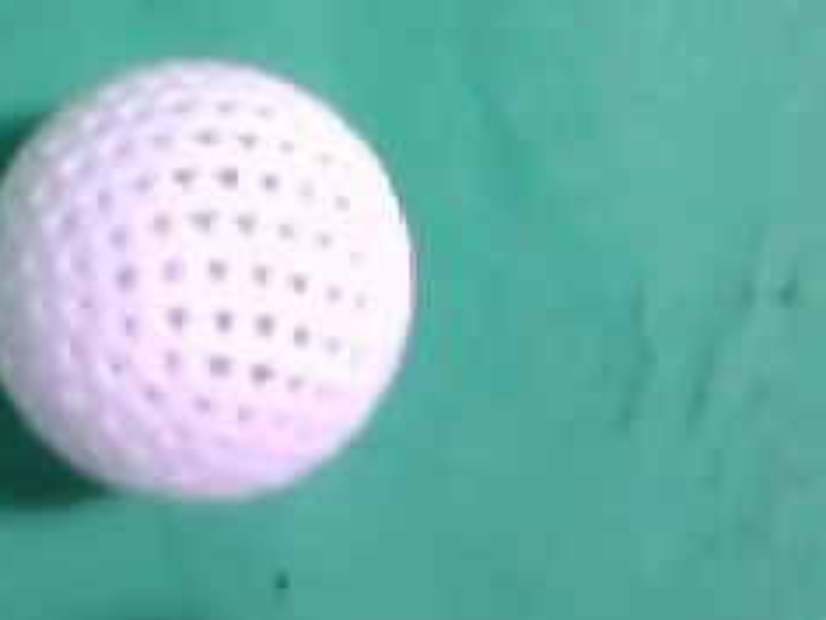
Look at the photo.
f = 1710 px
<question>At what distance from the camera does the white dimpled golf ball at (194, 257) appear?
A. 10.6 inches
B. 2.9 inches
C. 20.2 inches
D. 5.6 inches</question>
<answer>D</answer>
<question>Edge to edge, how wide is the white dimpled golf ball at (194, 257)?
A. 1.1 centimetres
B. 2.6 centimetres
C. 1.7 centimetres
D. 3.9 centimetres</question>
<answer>D</answer>
